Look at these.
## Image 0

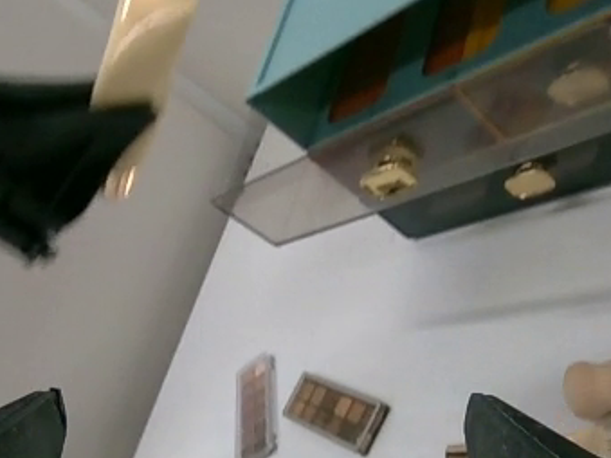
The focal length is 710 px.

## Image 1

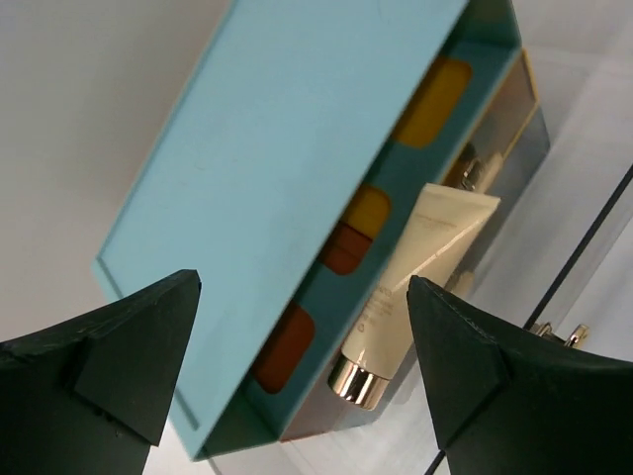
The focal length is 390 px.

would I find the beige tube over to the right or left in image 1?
right
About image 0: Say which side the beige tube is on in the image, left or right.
left
